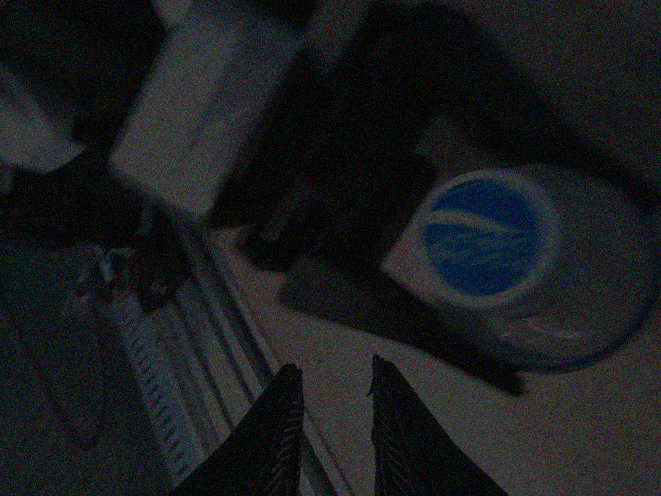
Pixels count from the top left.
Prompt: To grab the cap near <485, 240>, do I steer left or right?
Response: right

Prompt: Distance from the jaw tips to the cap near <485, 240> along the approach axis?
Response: about 0.8 centimetres

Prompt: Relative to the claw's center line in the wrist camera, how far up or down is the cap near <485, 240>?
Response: up: 3.4 centimetres

